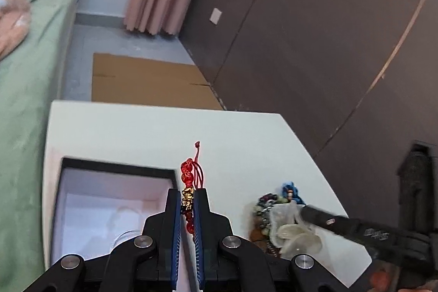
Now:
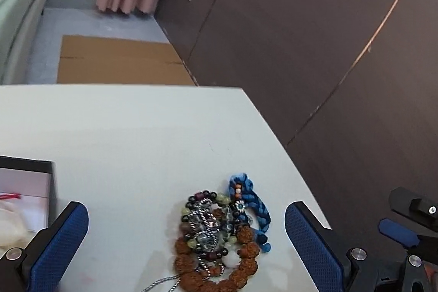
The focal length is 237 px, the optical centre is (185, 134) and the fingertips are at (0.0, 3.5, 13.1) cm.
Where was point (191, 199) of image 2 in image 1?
[261, 199]
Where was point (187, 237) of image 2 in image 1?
[260, 228]
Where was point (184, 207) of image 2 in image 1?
[256, 205]
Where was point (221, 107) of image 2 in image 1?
[262, 129]
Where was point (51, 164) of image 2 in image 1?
[174, 171]
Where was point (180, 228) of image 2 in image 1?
[253, 222]
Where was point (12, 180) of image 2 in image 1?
[132, 186]
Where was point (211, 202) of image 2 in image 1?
[275, 202]
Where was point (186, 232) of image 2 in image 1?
[260, 223]
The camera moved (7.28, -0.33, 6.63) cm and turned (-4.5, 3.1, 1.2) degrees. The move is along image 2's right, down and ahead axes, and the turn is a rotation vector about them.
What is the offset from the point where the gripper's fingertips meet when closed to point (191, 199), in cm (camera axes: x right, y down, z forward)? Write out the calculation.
Match in image 1: (261, 199)
Lens distortion: too large to triangulate
Estimated depth ~ 21.2 cm
Right of the camera ~ 0.5 cm
Down from the camera ~ 6.0 cm
From the fingertips = (right, down, depth) - fingertips = (0.5, 6.0, 21.2) - (0.0, 3.5, 13.1) = (0.5, 2.5, 8.1) cm
If I closed now, would that point be between the fingertips? no
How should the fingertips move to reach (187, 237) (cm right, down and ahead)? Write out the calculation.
Match in image 1: (260, 228)
Lens distortion: too large to triangulate
Estimated depth ~ 19.3 cm
Right of the camera ~ 0.2 cm
Down from the camera ~ 9.1 cm
From the fingertips = (right, down, depth) - fingertips = (0.2, 9.1, 19.3) - (0.0, 3.5, 13.1) = (0.2, 5.6, 6.2) cm
If I closed now, would that point be between the fingertips? no
